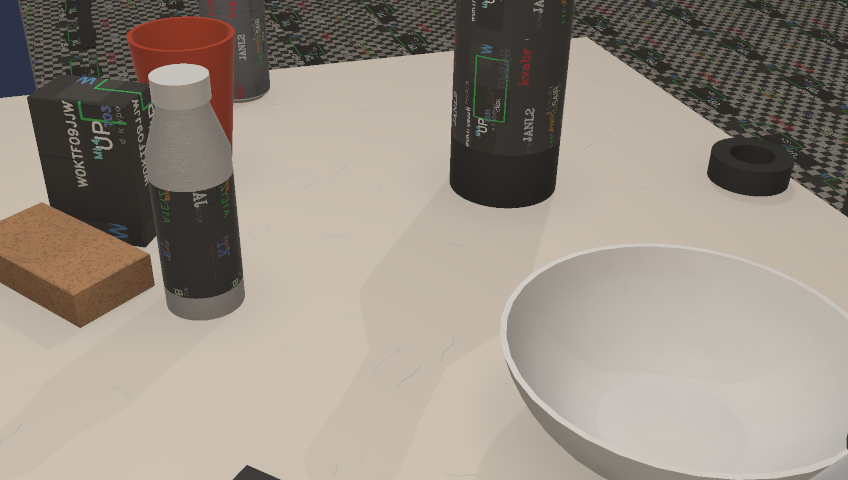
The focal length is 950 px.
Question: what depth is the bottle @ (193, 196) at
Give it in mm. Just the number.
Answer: 490

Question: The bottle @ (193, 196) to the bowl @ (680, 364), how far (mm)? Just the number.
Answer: 268

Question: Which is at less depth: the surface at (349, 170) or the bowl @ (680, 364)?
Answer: bowl @ (680, 364)

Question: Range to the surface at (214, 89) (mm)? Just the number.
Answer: 630

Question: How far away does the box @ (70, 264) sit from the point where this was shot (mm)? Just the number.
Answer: 534

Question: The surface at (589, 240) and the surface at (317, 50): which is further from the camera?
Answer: surface at (317, 50)

